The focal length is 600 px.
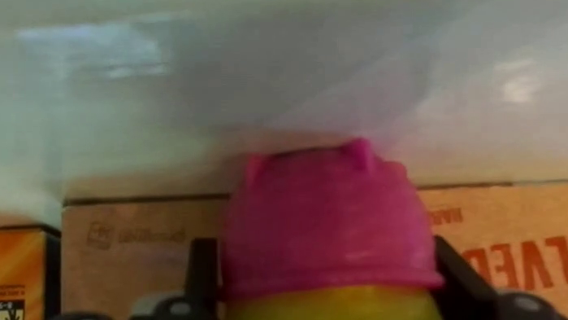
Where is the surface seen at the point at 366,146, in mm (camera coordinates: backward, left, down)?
(-142, -19, -3)

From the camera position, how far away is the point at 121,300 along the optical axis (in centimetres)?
17.9

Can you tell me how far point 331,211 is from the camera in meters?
0.14

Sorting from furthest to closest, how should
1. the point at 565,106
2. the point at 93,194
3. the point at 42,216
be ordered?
the point at 42,216, the point at 93,194, the point at 565,106

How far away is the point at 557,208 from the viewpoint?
0.20 metres

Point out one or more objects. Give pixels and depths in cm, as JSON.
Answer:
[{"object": "pink bowl", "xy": [331, 225], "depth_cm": 13.5}]

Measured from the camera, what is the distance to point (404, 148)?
153 millimetres

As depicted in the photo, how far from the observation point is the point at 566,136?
0.513 ft

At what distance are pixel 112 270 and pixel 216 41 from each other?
112mm

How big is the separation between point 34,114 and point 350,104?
0.205 ft

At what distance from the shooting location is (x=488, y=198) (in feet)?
0.66

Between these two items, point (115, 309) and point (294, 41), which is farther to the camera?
point (115, 309)

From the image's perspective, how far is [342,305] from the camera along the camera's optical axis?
12.8 cm

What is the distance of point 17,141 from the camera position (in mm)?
127

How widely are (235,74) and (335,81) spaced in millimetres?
19

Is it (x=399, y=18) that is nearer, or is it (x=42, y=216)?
(x=399, y=18)

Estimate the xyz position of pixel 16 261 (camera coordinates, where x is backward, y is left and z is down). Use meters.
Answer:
(-0.214, 0.101, 0.038)

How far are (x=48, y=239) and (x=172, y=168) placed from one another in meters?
0.09
